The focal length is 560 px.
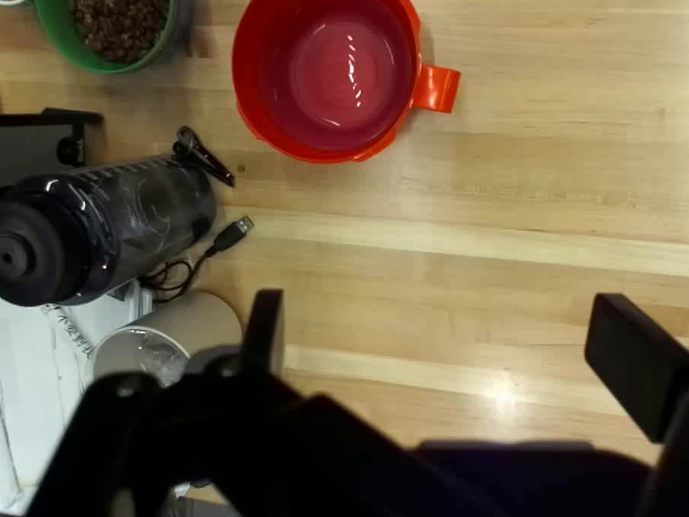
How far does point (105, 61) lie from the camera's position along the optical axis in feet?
1.58

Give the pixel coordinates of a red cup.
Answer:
(436, 88)

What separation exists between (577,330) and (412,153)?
0.689 ft

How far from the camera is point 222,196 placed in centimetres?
52.5

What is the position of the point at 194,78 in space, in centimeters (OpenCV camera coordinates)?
(-13.6, -16.2, 49.9)

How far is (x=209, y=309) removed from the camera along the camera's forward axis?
0.52 m

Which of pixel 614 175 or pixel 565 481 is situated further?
pixel 614 175

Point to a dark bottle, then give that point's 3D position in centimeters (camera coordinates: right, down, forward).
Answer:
[140,206], at (-14.9, -3.8, 40.5)

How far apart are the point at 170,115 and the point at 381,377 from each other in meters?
0.32

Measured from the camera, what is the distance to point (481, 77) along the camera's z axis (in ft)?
1.48

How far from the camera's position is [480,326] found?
0.51 meters

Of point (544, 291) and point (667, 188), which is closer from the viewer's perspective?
point (667, 188)

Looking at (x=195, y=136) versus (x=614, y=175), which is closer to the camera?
(x=614, y=175)

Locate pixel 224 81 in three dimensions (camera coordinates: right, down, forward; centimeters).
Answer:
(-10.7, -15.8, 49.4)

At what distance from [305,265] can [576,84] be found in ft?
0.91

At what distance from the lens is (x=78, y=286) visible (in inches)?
14.02

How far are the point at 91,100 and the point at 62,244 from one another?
0.805 ft

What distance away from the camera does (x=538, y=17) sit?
431 millimetres

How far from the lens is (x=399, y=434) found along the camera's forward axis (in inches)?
21.73
